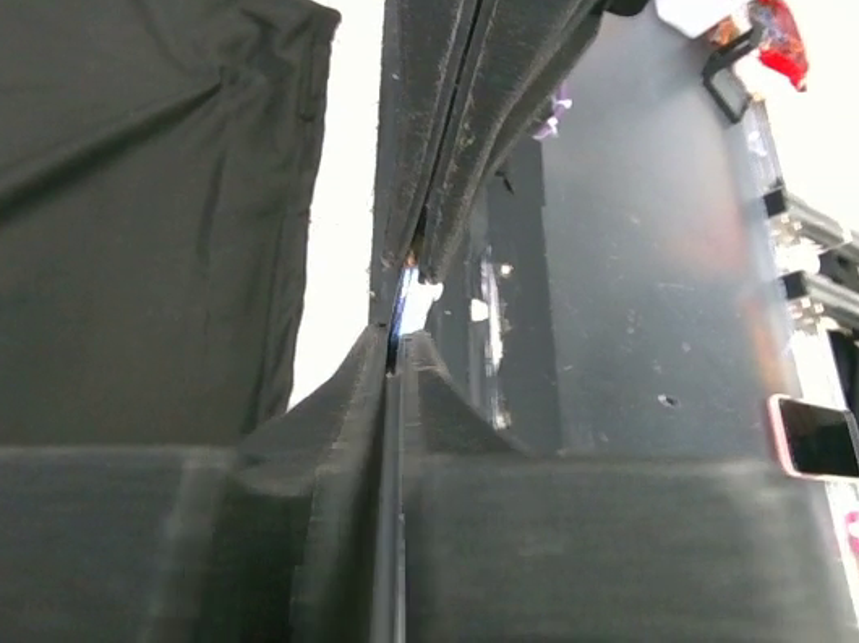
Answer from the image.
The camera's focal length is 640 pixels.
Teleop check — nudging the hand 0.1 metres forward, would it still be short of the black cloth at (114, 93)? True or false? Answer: True.
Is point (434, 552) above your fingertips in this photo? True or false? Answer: False.
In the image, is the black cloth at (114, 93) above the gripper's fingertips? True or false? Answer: True.
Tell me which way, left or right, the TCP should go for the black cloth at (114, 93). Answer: That's left.
